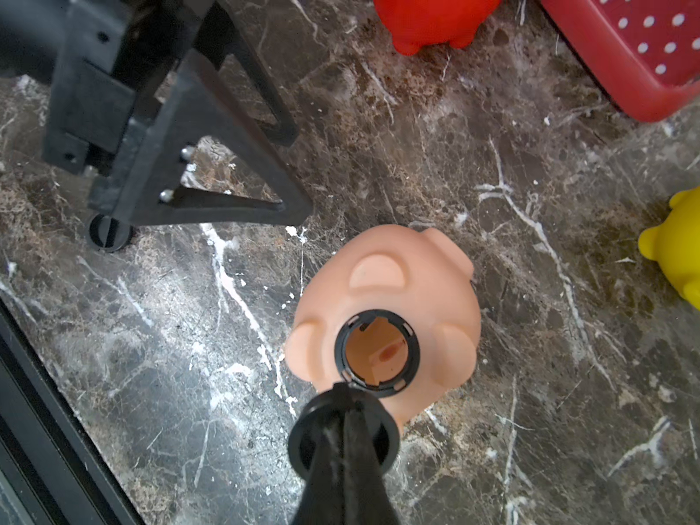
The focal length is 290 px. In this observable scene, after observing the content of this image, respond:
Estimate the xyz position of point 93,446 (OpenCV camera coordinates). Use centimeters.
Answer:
(-20.2, 13.5, 22.7)

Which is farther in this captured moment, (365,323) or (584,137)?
(584,137)

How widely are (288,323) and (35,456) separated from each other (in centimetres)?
21.3

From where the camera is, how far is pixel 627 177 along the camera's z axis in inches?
10.84

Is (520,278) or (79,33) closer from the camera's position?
(79,33)

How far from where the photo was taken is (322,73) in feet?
0.872

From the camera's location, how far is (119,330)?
0.772ft

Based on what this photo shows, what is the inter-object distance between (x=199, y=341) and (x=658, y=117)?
0.426 metres

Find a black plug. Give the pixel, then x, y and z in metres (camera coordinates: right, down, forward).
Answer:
[307, 436], at (-0.013, 0.051, 0.092)

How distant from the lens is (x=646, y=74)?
0.242 meters

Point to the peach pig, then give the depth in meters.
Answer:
(384, 281), 0.143 meters

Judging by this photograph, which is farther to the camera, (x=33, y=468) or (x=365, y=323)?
(x=33, y=468)

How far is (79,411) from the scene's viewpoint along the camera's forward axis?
228mm

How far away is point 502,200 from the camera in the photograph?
26.6 cm

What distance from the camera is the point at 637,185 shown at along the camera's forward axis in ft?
0.903

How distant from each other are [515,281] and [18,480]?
421 millimetres

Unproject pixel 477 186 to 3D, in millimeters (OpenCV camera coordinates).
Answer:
(114, -63, 265)

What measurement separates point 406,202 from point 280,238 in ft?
0.372

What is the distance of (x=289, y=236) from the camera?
0.250m
